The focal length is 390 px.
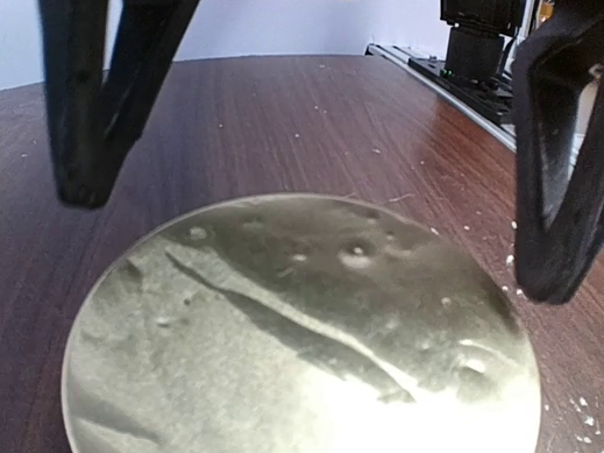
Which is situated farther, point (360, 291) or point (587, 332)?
point (587, 332)

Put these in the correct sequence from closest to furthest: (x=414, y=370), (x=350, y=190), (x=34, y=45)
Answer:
(x=414, y=370), (x=350, y=190), (x=34, y=45)

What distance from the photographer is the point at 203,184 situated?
0.719 ft

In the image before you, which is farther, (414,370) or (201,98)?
(201,98)

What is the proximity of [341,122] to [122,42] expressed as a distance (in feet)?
0.75

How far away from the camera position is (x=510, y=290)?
0.16 metres

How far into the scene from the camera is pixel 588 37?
0.06 m

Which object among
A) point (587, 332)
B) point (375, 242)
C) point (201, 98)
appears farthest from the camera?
point (201, 98)

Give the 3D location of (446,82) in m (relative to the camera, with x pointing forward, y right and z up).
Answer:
(0.388, 0.157, 0.157)

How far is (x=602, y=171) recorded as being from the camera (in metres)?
0.06

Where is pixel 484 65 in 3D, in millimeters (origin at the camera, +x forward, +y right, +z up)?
(362, 195, 170)

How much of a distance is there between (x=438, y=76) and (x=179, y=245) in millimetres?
408

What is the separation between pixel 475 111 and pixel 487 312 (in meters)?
0.33

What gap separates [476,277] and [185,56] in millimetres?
517

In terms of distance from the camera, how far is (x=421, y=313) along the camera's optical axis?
70mm

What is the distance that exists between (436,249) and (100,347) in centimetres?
7.0

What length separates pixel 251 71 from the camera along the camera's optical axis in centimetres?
41.5

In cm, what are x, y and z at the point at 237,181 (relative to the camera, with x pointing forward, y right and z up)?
(22.3, -3.7, 2.6)

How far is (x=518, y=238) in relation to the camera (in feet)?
0.26

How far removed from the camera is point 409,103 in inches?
13.84

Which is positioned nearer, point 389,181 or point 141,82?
point 141,82

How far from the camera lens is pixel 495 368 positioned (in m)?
0.06

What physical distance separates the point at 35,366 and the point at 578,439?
0.20m
